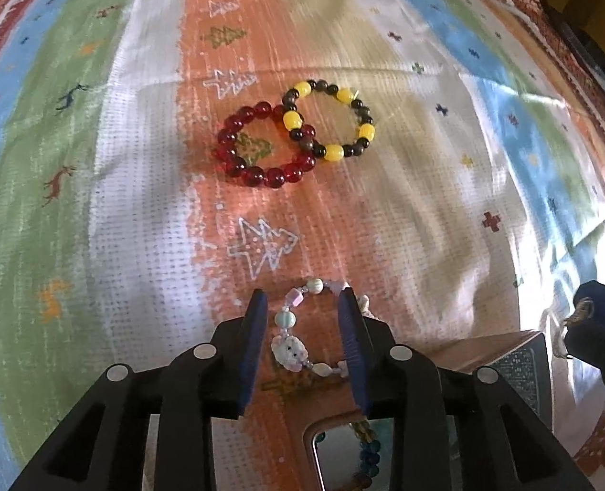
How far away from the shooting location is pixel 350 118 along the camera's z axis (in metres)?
0.217

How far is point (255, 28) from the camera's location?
22.7cm

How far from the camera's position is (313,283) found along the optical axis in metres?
0.173

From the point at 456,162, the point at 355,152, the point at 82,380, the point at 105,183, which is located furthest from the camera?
the point at 456,162

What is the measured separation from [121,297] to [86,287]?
0.026m

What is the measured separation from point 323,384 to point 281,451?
5.0cm

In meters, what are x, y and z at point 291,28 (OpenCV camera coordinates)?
(-0.011, -0.216, 0.235)

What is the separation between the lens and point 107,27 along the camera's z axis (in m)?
0.195

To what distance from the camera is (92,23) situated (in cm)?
19.3

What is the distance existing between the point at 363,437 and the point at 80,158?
266mm

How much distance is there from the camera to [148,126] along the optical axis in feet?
0.584

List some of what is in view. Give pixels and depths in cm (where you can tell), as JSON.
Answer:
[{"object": "yellow-and-dark bead bracelet", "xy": [330, 120]}, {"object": "open jewelry box", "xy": [345, 461], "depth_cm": 14.5}, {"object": "red bead bracelet", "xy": [260, 144]}, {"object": "striped cloth", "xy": [107, 151], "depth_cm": 16.5}, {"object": "pastel bead bracelet", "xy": [295, 344]}]

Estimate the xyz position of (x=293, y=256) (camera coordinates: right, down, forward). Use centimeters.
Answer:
(-0.5, 0.7, 17.8)

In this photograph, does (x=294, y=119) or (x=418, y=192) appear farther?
(x=418, y=192)

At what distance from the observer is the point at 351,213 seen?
0.194m

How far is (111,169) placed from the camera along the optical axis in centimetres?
16.3

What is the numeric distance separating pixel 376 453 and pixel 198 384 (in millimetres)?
146

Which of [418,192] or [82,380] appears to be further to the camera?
[418,192]
